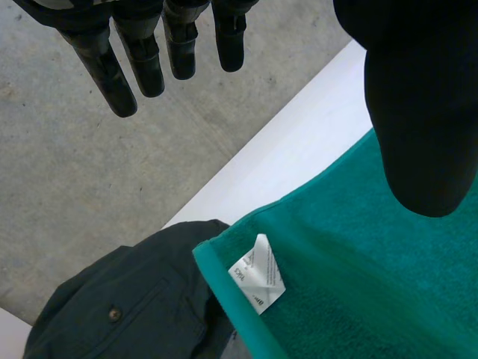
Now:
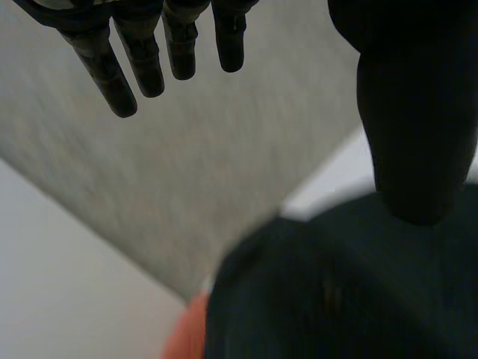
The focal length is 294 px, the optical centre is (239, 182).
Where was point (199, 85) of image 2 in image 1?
[67, 133]
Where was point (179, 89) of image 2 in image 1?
[46, 136]
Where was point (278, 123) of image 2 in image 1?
[145, 167]
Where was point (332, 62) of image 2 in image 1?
[193, 117]
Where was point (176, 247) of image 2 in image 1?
[43, 284]
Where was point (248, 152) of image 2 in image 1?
[116, 192]
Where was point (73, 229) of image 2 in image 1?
out of view
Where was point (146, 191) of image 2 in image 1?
[10, 230]
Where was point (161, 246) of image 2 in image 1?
[26, 283]
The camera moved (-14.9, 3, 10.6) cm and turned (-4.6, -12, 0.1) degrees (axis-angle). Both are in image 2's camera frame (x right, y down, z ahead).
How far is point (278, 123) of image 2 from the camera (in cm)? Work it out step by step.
In image 1: (145, 167)
Lens distortion: small
With the camera's turn undone = (145, 167) rotated by (4.6, 12, -0.1) degrees = (209, 144)
Shift in x = 209 - 278 = -69 px
Pixels from centre = 209 - 239 = -30 px
Depth = (focal length * move right - pixels from centre * move ahead) / shift = (294 * (-14.9) - (-30) * 10.6) / (-69) = (-4380.6 - (-318)) / (-69) = -4062.6 / (-69) = 58.9 cm
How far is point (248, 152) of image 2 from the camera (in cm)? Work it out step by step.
In image 1: (116, 192)
Lens distortion: small
With the camera's turn undone = (116, 192) rotated by (4.6, 12, -0.1) degrees = (183, 169)
Shift in x = 183 - 248 = -65 px
Pixels from centre = 183 - 239 = -56 px
Depth = (focal length * move right - pixels from centre * move ahead) / shift = (294 * (-14.9) - (-56) * 10.6) / (-65) = (-4380.6 - (-593.6)) / (-65) = -3787 / (-65) = 58.3 cm
